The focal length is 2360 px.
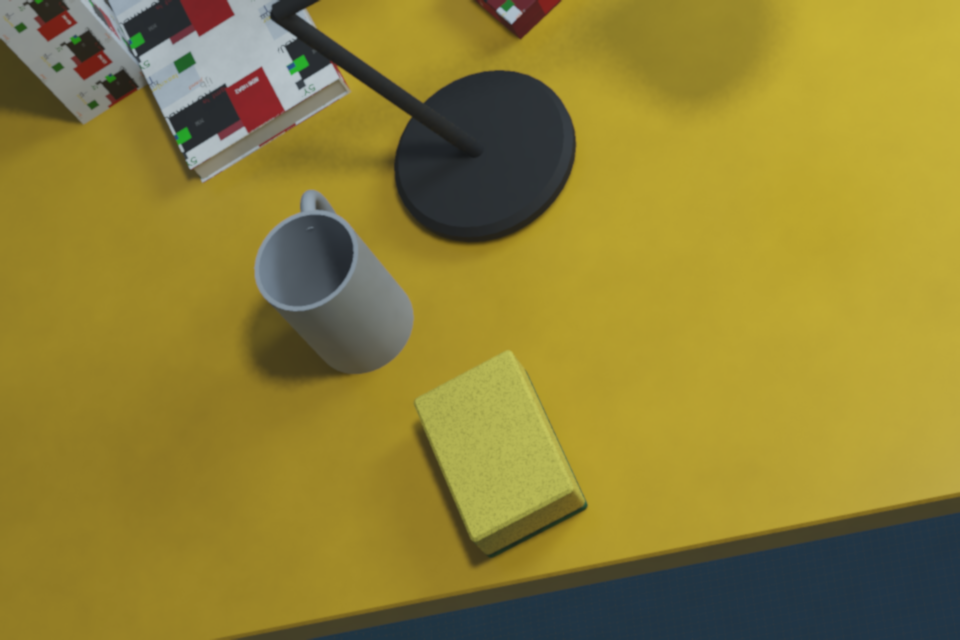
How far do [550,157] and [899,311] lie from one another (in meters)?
0.263

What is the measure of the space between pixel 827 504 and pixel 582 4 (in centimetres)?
42.0

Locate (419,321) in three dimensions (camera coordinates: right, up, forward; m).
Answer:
(-0.041, -0.001, 1.590)

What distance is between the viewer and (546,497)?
146.6 centimetres

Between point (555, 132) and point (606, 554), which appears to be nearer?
point (606, 554)

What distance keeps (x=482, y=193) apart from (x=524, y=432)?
19.0cm

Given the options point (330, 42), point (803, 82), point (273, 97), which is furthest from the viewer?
point (273, 97)

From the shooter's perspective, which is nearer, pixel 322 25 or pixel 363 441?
pixel 363 441

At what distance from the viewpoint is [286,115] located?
1.681 metres

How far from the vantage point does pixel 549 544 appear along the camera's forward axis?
4.891ft

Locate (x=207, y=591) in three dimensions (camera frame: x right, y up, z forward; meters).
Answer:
(-0.180, -0.179, 1.556)

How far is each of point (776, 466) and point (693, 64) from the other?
30.3 centimetres

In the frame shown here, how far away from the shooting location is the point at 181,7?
5.721 ft

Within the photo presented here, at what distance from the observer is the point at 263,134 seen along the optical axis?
1.687 metres

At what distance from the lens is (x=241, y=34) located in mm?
1715

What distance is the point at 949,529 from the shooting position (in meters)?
2.360

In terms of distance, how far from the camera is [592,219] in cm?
158.0
